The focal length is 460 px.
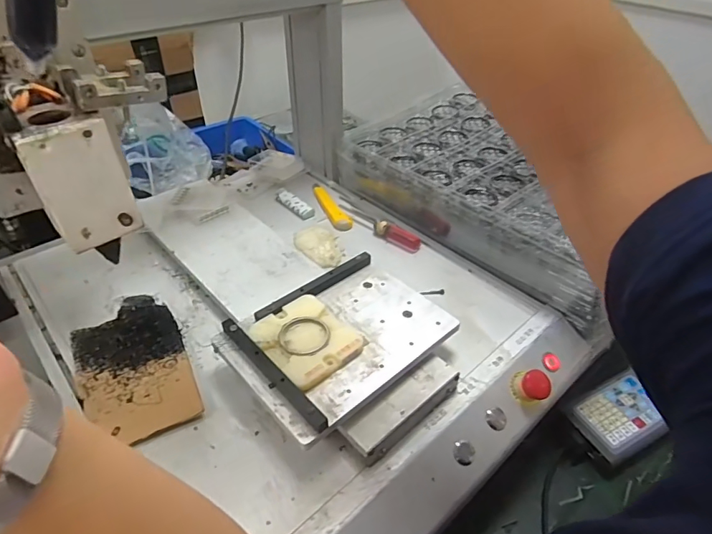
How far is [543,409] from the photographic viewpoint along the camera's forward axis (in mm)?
452

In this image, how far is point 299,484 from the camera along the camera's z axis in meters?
0.374

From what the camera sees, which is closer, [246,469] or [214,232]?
[246,469]

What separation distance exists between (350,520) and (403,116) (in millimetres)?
618

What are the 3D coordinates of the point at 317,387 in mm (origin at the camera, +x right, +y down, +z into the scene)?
(-33, 104, 398)

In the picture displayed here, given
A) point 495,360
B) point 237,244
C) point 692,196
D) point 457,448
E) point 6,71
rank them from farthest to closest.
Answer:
point 237,244 > point 495,360 > point 457,448 > point 6,71 > point 692,196

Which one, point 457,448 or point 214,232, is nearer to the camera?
point 457,448

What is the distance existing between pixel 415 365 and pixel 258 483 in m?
0.169

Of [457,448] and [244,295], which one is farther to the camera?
[244,295]

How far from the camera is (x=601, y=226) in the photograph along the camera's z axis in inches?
9.17

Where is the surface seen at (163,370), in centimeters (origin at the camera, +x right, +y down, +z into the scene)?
(-18.7, 10.1, 45.0)

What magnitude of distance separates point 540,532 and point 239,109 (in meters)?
1.193

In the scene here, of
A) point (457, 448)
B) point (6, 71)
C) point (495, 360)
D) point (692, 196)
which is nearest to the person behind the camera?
point (692, 196)

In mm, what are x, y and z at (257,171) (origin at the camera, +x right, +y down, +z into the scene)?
(-161, -155, 751)

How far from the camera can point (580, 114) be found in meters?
0.239

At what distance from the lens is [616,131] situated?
231 millimetres

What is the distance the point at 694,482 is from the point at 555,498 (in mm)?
344

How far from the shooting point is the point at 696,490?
0.202 meters

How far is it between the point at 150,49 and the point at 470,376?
2.872 ft

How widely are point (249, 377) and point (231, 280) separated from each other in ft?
0.522

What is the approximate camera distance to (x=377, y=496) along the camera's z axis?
1.198 ft

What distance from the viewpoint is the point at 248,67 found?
1.235 m

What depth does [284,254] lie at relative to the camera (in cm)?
57.5
